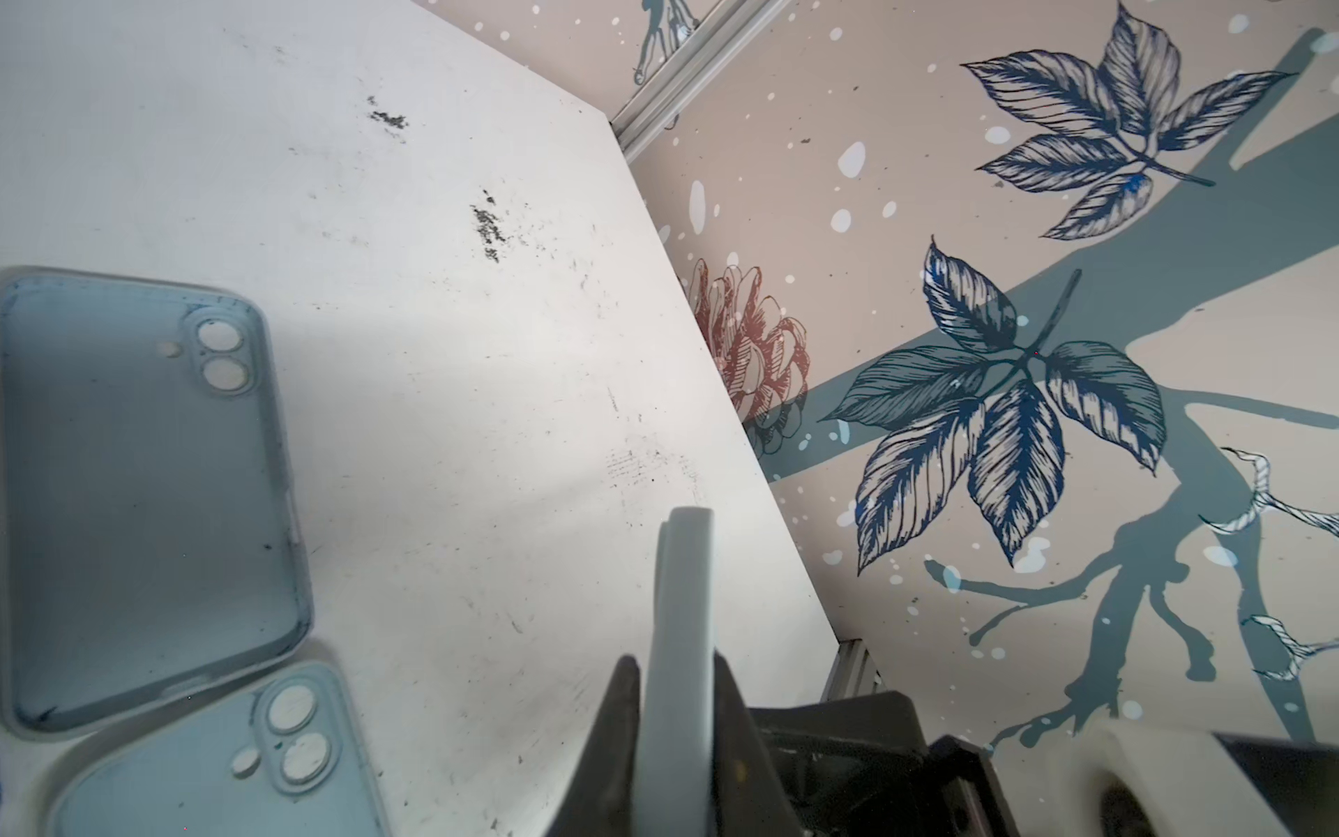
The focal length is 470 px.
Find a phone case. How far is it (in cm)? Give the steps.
Position in the image: (155, 597)
Endpoints: (155, 282), (155, 704)
Span in pixels = 704 − 282 = 422 px
Physical span ≈ 15.3 cm
Depth = focal length × physical span / span in pixels = 470 × 15.3 / 422 = 17.0 cm
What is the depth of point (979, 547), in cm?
51.8
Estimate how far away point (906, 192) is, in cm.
50.8
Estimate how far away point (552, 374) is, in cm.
36.6
